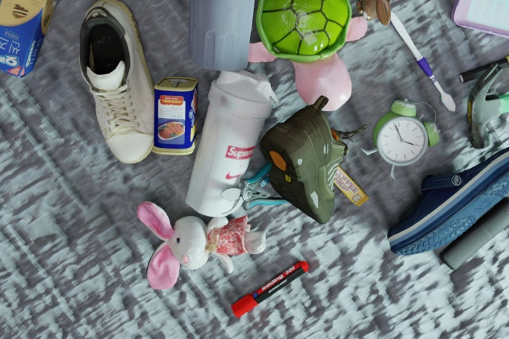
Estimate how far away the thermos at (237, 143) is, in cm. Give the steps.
Edge pixels: (247, 71), (215, 217)
Real span parallel to the image plane ≈ 22.3 cm
Span in the image = sqrt((247 - 215)^2 + (217 - 71)^2) = 149 px
Focal length ≈ 680 px
Depth = focal length * real span / span in the image = 680 * 22.3 / 149 = 101.8 cm
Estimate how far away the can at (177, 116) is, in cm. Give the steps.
Edge pixels: (176, 76), (174, 155)
Real span parallel to the image plane ≈ 11.4 cm
Span in the image = sqrt((176 - 174)^2 + (155 - 76)^2) = 79 px
Depth = focal length * real span / span in the image = 680 * 11.4 / 79 = 98.1 cm
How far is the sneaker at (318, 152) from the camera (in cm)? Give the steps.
Edge pixels: (364, 126), (304, 213)
Real span parallel to the image plane ≈ 15.6 cm
Span in the image = sqrt((364 - 304)^2 + (213 - 126)^2) = 106 px
Depth = focal length * real span / span in the image = 680 * 15.6 / 106 = 100.1 cm
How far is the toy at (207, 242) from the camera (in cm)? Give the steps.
Edge pixels: (151, 231), (265, 232)
Real span parallel to the image plane ≈ 17.6 cm
Span in the image = sqrt((265 - 151)^2 + (232 - 231)^2) = 114 px
Depth = focal length * real span / span in the image = 680 * 17.6 / 114 = 105.0 cm
